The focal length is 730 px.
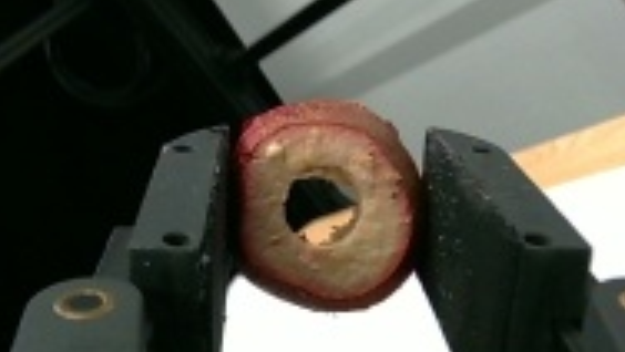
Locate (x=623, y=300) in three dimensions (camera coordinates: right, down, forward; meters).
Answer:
(0.030, 0.012, 0.072)

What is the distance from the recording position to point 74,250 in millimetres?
1484

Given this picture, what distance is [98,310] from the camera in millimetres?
68

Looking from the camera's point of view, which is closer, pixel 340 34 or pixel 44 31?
pixel 44 31

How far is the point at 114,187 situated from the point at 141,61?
0.309 meters

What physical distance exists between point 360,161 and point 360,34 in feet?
5.709

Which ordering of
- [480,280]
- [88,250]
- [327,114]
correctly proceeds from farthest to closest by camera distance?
[88,250] → [327,114] → [480,280]

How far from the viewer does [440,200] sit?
10.2cm

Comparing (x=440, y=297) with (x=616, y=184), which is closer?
(x=440, y=297)

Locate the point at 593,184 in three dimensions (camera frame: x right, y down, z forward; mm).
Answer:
(158, 4, 417)

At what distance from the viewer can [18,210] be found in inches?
55.69

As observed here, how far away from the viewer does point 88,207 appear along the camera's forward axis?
5.004 ft

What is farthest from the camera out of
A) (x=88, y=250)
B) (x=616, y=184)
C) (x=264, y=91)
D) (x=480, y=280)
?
(x=264, y=91)

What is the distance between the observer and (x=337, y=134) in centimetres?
10.4

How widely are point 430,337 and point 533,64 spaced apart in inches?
53.56

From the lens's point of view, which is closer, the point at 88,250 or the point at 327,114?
the point at 327,114

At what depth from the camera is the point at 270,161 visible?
4.09 inches

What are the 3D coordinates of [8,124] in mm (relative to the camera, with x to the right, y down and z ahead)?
(-620, -105, 1433)

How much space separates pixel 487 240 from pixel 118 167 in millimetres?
1581

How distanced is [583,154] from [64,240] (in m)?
1.219

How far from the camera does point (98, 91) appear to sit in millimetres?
1583

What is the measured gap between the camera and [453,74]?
5.735 feet

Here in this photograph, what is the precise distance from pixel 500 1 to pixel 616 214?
4.294 ft
